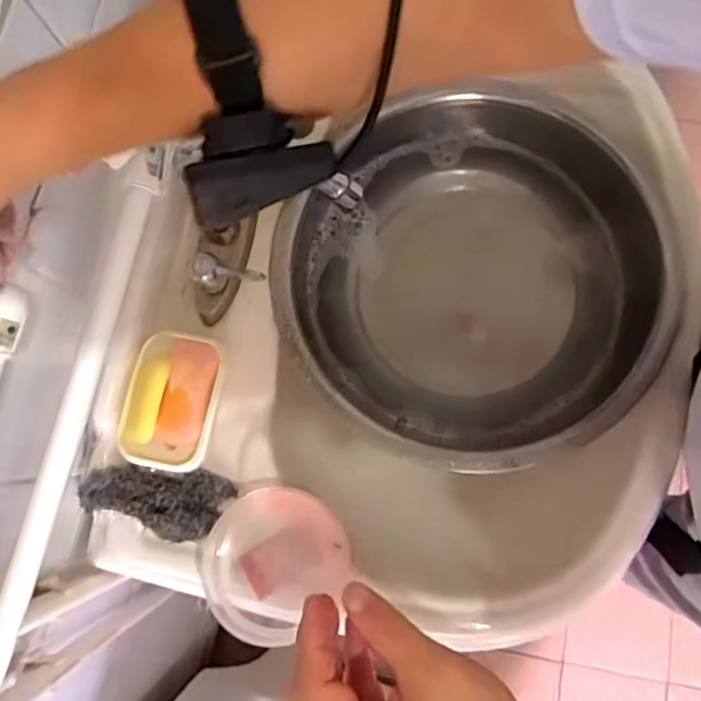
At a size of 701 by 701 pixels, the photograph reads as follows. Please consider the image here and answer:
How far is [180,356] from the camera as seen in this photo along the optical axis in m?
0.571

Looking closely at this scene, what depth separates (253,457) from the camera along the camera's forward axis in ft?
2.033

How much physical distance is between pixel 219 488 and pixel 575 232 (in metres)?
0.441

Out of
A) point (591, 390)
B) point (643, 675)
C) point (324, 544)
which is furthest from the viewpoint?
point (643, 675)

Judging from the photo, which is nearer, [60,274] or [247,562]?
[60,274]

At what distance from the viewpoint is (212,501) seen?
0.582 m

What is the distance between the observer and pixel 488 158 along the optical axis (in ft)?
2.295

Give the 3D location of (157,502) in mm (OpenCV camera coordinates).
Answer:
(-165, 129, 560)

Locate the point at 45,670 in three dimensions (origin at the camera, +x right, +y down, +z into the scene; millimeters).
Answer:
(-240, 251, 527)

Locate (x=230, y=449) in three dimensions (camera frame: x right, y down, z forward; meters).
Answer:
(-0.114, 0.093, 0.618)

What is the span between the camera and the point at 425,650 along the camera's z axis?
0.328 meters

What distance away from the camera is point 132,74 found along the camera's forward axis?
0.860 feet

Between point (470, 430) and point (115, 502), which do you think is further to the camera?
point (470, 430)

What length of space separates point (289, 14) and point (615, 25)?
0.430 feet

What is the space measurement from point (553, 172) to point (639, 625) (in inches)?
41.89

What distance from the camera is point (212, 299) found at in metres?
0.618

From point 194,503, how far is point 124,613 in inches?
9.50

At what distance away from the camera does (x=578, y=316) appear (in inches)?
25.69

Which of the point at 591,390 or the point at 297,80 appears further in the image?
the point at 591,390

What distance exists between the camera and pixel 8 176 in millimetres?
270

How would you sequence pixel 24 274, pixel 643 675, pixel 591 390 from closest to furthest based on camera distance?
pixel 24 274
pixel 591 390
pixel 643 675

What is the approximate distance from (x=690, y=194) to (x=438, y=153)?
257mm

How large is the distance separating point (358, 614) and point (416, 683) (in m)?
0.041
